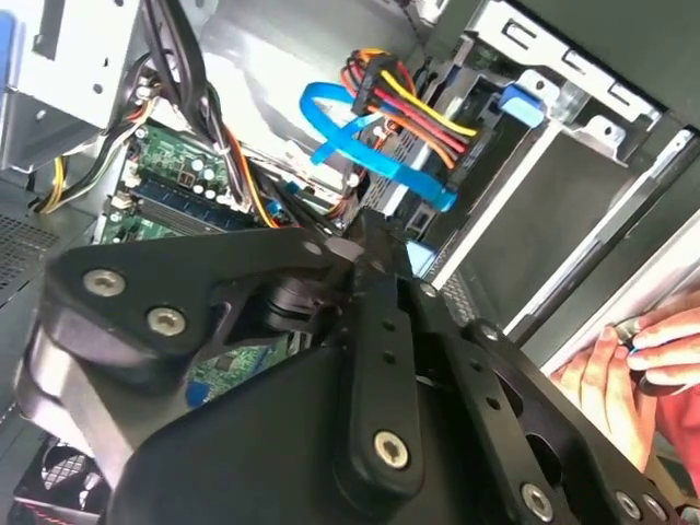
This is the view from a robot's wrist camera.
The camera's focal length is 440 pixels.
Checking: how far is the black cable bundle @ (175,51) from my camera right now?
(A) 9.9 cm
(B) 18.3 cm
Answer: B
